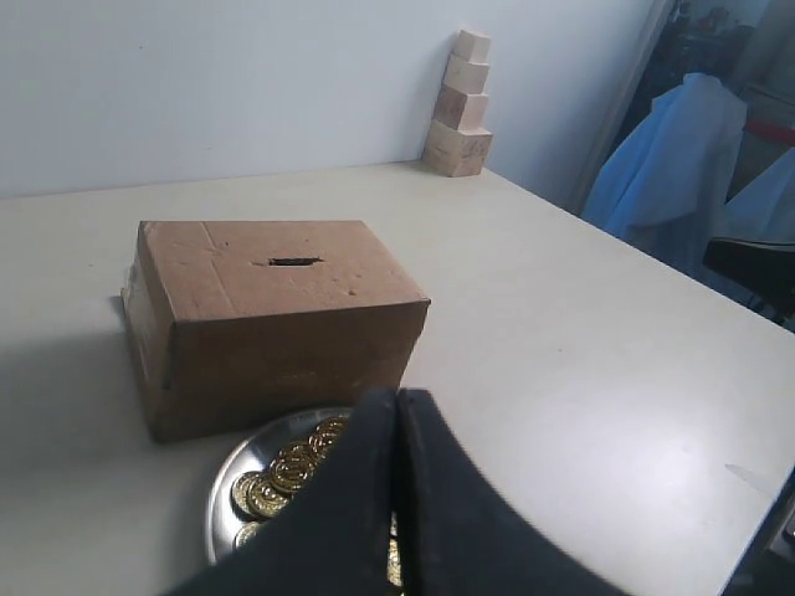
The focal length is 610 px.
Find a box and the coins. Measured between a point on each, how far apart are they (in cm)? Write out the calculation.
Box: at (275, 317), depth ≈ 40.7 cm
Coins: at (283, 472), depth ≈ 41.4 cm
Gap across the image ≈ 10.5 cm
Depth gap = 41.4 − 40.7 = 0.7 cm
Total distance = √(gap across the image² + depth gap²) = √(10.5² + 0.7²) = 10.5 cm
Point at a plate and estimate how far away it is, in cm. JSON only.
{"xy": [226, 477], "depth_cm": 39.8}
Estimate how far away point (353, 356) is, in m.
0.466
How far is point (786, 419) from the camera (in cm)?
64.3
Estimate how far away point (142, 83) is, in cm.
68.2
